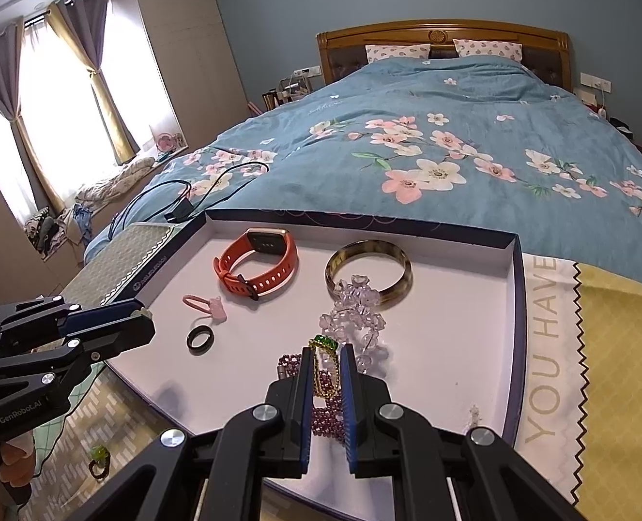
What is the depth value of the surface at (x=528, y=416)? Tell me briefly. Answer: 4.4 in.
Work out which of the surface at (x=213, y=199) and the surface at (x=99, y=161) is closer to the camera. Tell me briefly. Answer: The closer one is the surface at (x=213, y=199).
What's the camera's distance to the surface at (x=468, y=85)? Tell me briefly. Answer: 45.4 in or so.
dist the surface at (x=89, y=141) to the surface at (x=436, y=173)? Tell me briefly. Answer: Somewhere around 101.2 in.
What depth does the camera see the surface at (x=436, y=173) at? Tell me briefly. Answer: 17.7 in, roughly.
